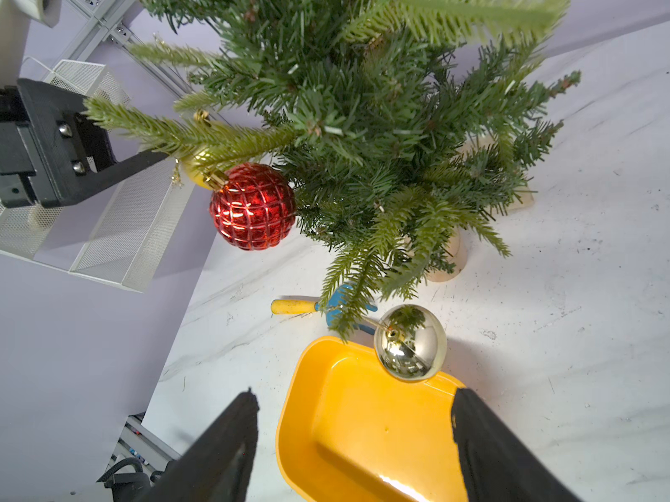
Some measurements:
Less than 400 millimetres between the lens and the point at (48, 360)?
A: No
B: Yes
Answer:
A
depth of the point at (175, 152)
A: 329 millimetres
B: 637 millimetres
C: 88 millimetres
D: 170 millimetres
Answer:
D
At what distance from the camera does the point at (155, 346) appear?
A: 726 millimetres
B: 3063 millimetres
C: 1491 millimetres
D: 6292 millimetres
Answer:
A
